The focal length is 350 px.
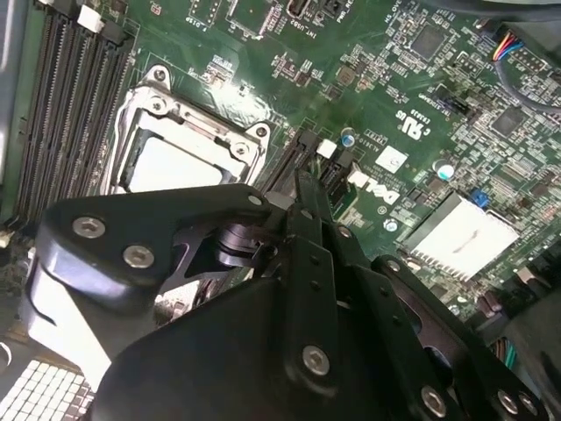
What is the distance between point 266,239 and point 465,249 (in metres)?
0.14

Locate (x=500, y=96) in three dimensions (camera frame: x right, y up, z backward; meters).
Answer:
(0.105, 0.053, -0.164)

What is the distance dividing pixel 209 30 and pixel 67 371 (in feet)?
0.80

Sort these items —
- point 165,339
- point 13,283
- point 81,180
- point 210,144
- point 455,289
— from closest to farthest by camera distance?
point 165,339, point 210,144, point 81,180, point 455,289, point 13,283

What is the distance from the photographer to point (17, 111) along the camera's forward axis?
0.589 ft

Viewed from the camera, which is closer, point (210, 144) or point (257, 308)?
point (257, 308)

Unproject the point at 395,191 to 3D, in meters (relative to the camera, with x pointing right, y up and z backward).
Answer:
(0.065, 0.009, -0.195)

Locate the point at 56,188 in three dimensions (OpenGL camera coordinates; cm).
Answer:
(-13.2, 1.2, -20.4)

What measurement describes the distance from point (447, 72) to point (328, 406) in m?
0.15

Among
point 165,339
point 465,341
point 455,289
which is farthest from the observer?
point 455,289

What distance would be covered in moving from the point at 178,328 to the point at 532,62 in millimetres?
183

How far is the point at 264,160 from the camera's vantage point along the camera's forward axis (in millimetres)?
187

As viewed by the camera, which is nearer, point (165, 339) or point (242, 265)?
point (165, 339)

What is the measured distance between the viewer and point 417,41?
154mm

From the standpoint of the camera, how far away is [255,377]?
2.51 inches

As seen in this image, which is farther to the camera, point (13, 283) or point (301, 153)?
point (13, 283)

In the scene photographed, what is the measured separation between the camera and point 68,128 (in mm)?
183

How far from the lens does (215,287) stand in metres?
0.24

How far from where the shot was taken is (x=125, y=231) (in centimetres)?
7.9

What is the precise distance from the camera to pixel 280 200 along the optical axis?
14.0cm

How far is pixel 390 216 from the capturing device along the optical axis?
0.20 m

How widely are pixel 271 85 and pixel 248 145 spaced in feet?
0.10

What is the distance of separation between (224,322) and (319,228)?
2.33 inches
